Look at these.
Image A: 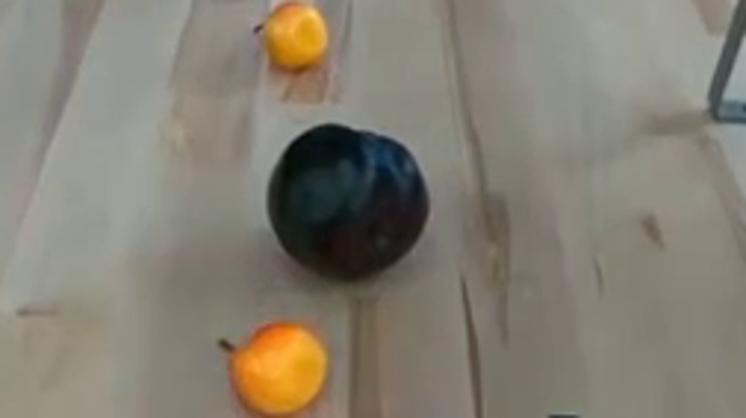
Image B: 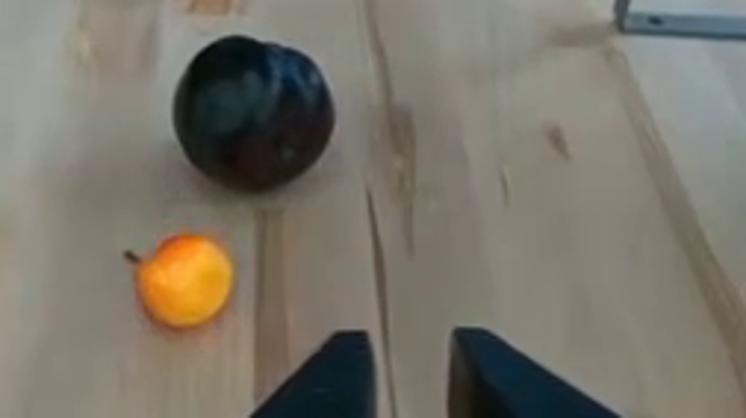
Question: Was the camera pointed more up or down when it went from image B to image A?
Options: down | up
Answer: up

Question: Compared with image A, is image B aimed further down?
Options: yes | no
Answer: yes

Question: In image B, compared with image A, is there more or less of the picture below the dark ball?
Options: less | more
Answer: more

